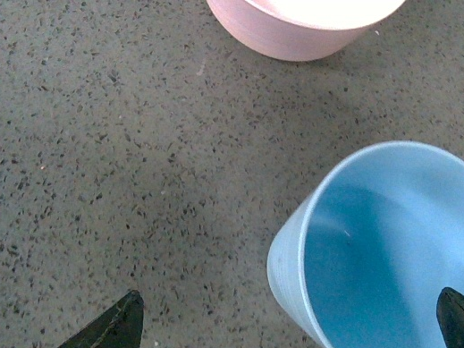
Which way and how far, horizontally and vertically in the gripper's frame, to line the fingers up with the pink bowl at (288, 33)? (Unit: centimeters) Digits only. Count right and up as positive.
(0.5, 6.2)
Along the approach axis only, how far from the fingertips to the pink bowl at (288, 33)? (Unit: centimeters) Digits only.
10.2
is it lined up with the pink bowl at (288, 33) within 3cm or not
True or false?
False
